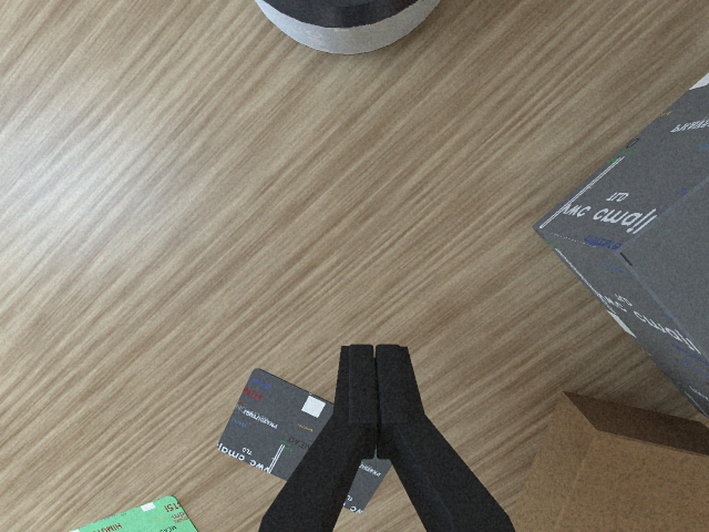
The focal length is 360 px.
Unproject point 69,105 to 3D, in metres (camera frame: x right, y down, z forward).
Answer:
(-0.123, -0.069, 0.156)

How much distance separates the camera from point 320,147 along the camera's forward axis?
0.507ft

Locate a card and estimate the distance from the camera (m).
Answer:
(287,431), 0.188 m

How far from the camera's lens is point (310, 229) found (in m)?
0.16

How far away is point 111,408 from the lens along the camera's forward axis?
19.1 cm

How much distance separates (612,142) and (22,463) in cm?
33.6

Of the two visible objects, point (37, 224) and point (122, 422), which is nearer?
point (37, 224)

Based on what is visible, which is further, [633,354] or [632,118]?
[633,354]

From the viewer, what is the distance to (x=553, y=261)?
16.0 centimetres

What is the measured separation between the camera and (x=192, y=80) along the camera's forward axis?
0.15m

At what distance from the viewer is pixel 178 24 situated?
0.481ft

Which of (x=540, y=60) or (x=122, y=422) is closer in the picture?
(x=540, y=60)

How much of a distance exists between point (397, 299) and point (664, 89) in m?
0.14

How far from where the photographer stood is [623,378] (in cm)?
17.1

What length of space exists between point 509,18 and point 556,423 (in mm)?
176

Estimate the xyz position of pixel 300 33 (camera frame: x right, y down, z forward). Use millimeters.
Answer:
(-19, -82, 129)

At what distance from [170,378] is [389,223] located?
0.444 ft

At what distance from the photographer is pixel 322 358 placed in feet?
0.58
